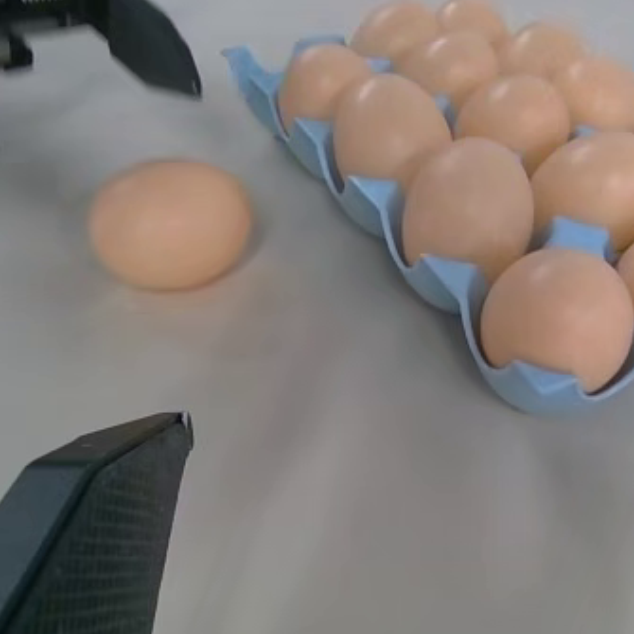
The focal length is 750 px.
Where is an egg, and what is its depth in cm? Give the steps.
Pixel: (167, 222)
Edge pixels: (88, 225), (252, 225)
Size in pixels = 252 − 88 = 164 px
Physical size ≈ 5.1 cm
Distance = focal length × physical size / size in pixels = 750 × 5.1 / 164 = 23.3 cm
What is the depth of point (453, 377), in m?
0.24
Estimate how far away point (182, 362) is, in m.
0.23
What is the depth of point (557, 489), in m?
0.21
